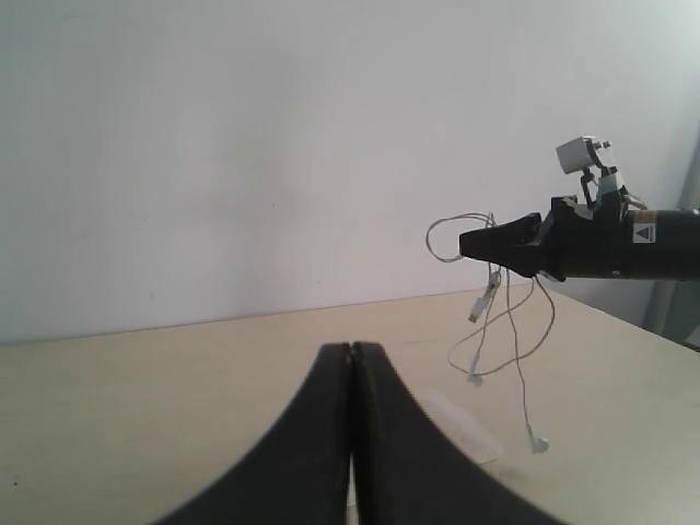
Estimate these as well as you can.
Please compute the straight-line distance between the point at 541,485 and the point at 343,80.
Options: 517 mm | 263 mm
517 mm
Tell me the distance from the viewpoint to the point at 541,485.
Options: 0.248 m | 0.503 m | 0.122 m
0.503 m
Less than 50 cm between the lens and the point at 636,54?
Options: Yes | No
No
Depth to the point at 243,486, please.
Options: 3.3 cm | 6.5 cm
6.5 cm
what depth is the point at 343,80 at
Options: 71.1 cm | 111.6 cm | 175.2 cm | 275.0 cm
71.1 cm
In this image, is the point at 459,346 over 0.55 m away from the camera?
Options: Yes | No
Yes
